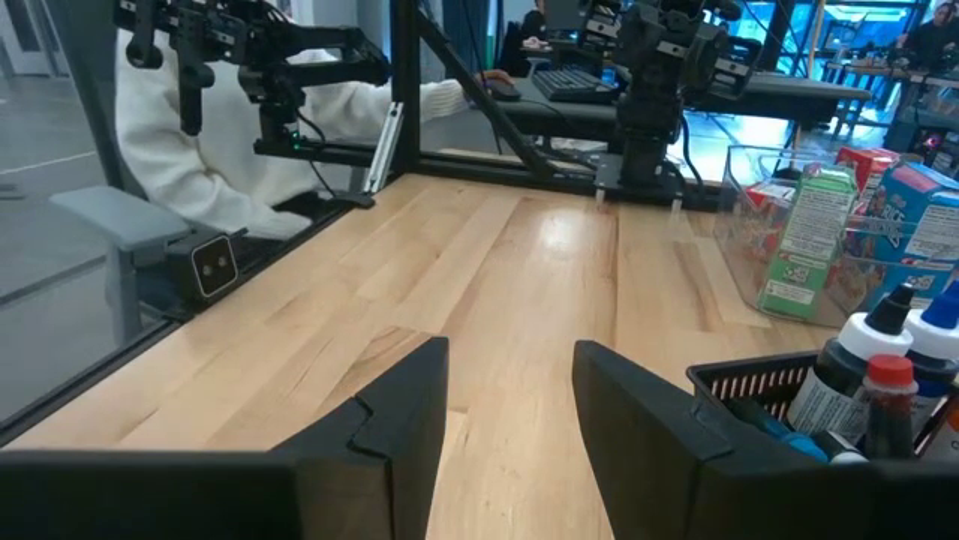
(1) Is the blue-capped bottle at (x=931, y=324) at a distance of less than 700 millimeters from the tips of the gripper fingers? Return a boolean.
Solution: true
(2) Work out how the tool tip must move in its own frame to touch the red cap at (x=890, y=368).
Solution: right by 184 millimeters / down by 65 millimeters / forward by 100 millimeters
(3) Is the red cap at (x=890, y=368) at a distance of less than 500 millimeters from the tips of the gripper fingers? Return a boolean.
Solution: true
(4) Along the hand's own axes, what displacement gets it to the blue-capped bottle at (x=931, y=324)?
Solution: right by 226 millimeters / down by 57 millimeters / forward by 130 millimeters
